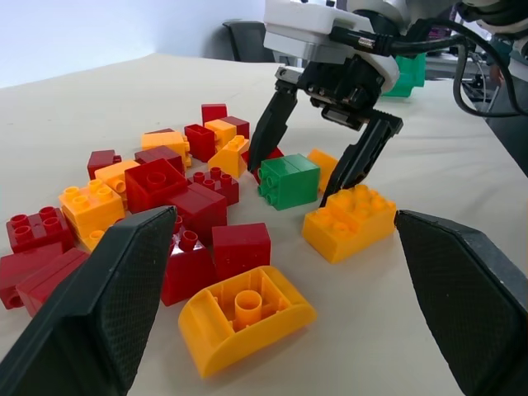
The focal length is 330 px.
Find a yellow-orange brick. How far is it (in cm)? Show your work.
Location: (351, 221)
Edge pixels: (308, 242), (388, 200)
Apparent size = sqrt((388 - 308)^2 + (242 - 200)^2) = 90 px
Actual size: about 6.2 cm
Depth = focal length * actual size / apparent size = 330 * 6.2 / 90 = 22.7 cm
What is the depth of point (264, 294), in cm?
16.3
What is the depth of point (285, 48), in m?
0.186
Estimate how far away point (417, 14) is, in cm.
22.1
